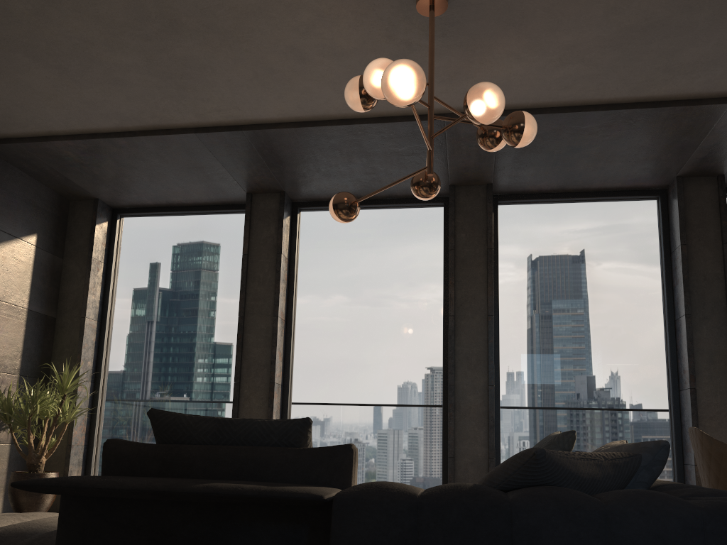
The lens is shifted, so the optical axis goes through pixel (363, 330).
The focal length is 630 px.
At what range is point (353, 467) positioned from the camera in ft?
5.83

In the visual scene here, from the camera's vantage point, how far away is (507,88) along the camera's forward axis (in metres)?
4.19

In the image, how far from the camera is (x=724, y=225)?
519 cm

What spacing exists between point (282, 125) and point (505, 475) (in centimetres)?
375

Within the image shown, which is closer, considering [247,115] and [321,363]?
[247,115]

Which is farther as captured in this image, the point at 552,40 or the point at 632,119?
the point at 632,119

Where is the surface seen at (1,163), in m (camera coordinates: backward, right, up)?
(-5.37, -3.10, 1.43)

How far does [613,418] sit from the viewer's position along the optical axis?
5342 mm

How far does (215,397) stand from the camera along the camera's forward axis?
234 inches

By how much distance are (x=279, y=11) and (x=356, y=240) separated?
8.85 feet

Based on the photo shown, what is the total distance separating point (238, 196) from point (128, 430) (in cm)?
249

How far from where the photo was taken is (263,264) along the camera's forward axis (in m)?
5.83

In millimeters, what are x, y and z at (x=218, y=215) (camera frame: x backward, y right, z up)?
(-6294, -1457, 1151)

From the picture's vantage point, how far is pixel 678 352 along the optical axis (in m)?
5.28

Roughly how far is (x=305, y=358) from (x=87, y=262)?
2344mm

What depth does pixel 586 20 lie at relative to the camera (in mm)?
3506

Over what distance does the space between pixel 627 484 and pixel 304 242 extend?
183 inches

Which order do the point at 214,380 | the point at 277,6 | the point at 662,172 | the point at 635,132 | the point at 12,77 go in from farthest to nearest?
the point at 214,380 > the point at 662,172 > the point at 635,132 > the point at 12,77 > the point at 277,6

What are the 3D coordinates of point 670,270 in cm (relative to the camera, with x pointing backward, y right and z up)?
(-545, 267, 51)

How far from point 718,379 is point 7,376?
594 cm

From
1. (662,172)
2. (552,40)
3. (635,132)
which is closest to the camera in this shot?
(552,40)

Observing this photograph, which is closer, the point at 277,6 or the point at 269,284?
the point at 277,6

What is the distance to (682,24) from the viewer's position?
11.5 feet
